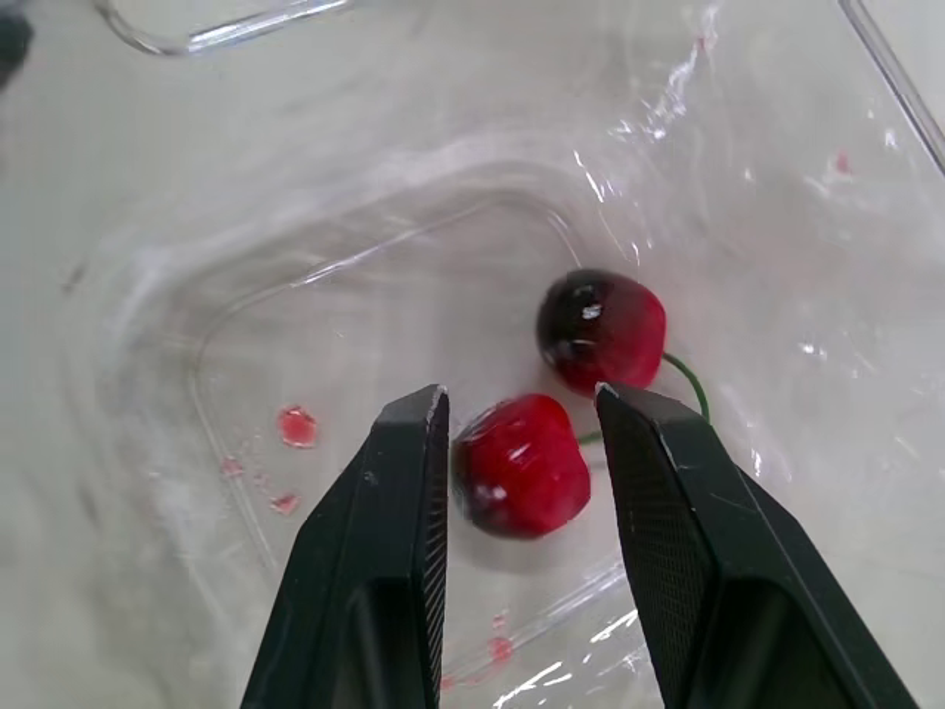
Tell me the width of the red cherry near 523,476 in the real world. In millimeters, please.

25

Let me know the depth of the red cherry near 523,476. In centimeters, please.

11.3

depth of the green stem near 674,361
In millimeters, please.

152

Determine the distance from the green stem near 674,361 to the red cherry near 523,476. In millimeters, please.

62

